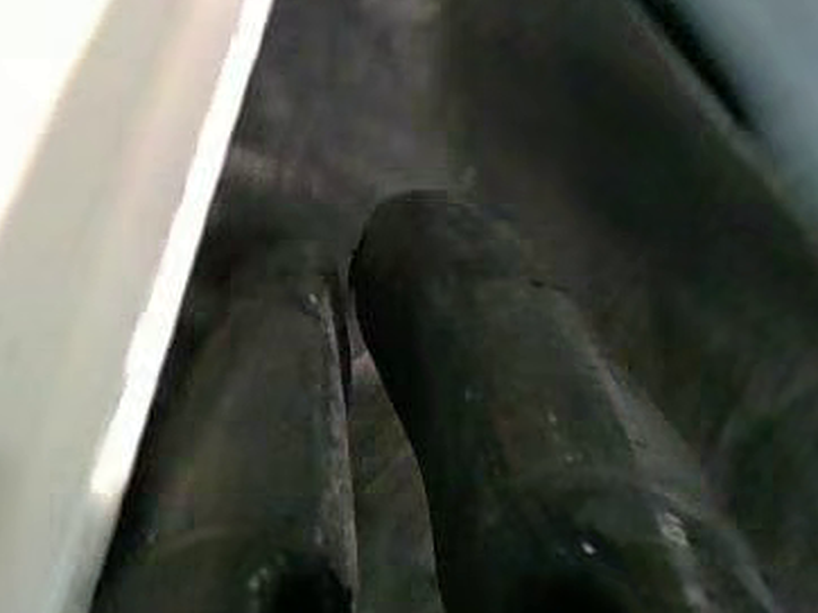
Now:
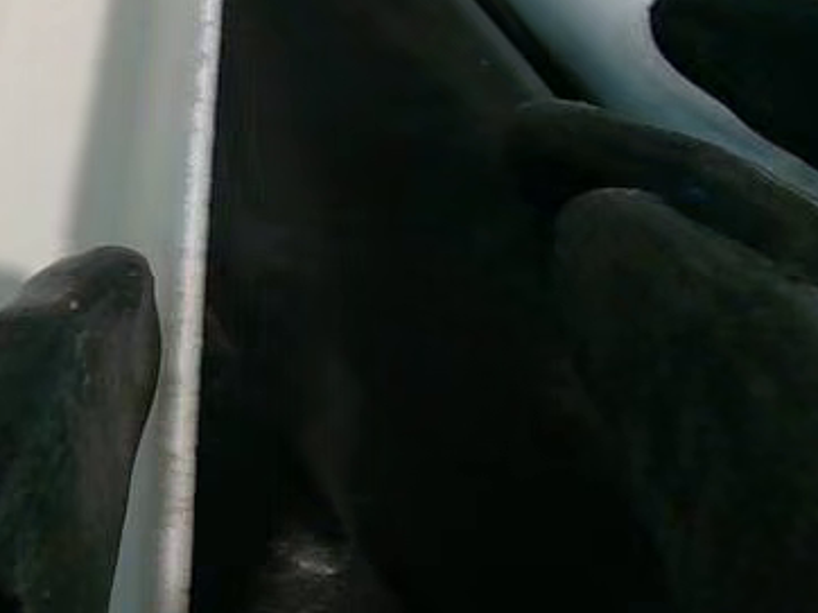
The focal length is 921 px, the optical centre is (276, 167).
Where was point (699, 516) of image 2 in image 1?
on the gripper
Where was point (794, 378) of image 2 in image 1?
on the gripper
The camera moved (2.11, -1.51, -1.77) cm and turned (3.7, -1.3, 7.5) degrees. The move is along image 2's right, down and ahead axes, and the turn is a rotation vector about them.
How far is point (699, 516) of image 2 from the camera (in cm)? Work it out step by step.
Same point in image 1: it moves with the camera, so can't triangulate
Depth by eye ~ 7.3 cm
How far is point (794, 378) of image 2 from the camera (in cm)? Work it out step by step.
Same point in image 1: it moves with the camera, so can't triangulate
Depth by eye ~ 6.6 cm
